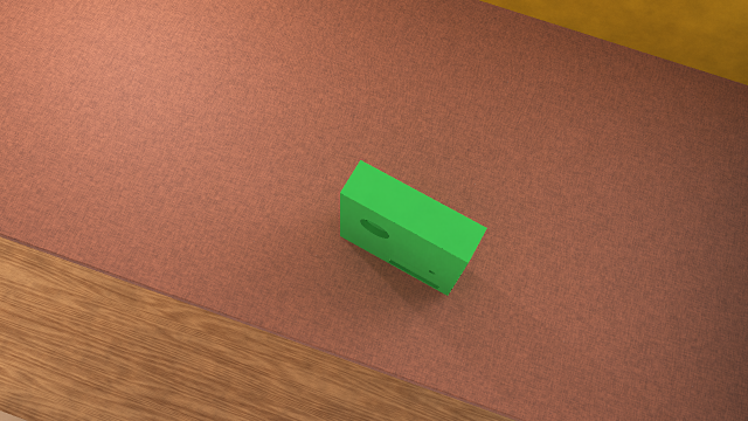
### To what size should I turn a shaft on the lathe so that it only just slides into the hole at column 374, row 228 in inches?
2.0 in

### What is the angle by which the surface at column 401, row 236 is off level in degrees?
90 degrees

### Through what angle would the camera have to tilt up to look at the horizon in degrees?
70 degrees

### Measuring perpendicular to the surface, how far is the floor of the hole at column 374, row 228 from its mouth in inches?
0.4 in

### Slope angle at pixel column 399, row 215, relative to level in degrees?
1 degree

